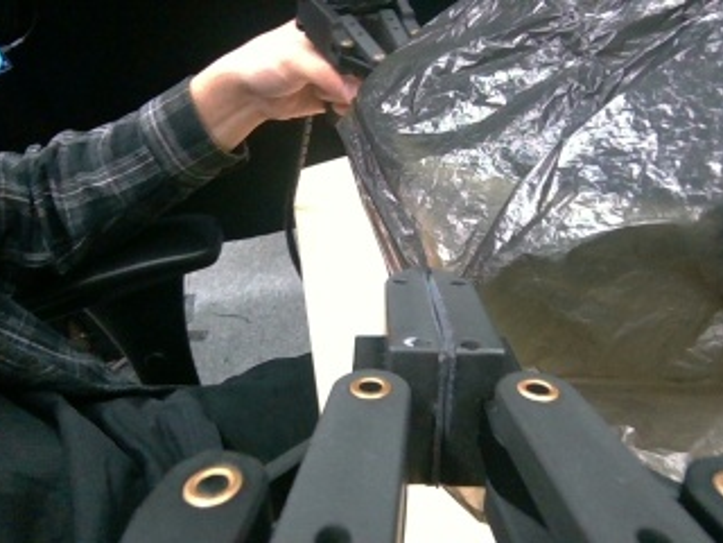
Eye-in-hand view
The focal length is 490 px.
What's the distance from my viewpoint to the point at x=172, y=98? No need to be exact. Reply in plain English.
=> The picture puts the point at x=172, y=98 at a depth of 40 centimeters.
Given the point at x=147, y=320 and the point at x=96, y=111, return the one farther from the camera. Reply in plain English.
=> For the point at x=147, y=320 versus the point at x=96, y=111, the deeper object is the point at x=96, y=111.
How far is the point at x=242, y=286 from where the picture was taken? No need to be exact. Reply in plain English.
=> From the viewpoint of this photo, the point at x=242, y=286 is 154 centimeters away.
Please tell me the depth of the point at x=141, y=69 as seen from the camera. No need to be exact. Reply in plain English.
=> The point at x=141, y=69 lies at roughly 111 centimeters from the camera.
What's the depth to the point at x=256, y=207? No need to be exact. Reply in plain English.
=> The camera depth at the point at x=256, y=207 is 138 centimeters.
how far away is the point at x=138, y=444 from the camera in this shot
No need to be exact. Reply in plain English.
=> The camera sees the point at x=138, y=444 at a depth of 37 centimeters.
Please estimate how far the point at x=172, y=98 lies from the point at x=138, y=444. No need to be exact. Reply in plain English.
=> Going straight from the point at x=172, y=98 to the point at x=138, y=444 covers 27 centimeters.
